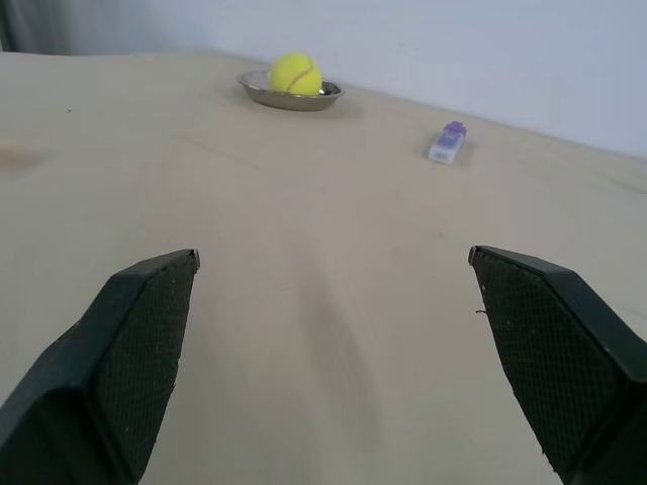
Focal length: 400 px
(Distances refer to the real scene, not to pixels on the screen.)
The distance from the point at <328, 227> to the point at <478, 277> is 164 millimetres.
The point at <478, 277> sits 101 millimetres from the camera.
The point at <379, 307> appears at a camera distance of 198 millimetres.
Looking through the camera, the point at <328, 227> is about 261 millimetres away.
